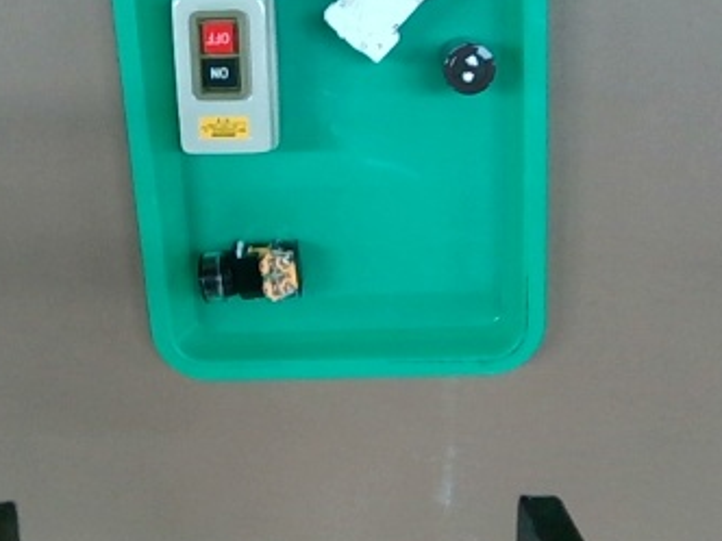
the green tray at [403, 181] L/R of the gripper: Right.
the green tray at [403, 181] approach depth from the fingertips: 40.2 centimeters.
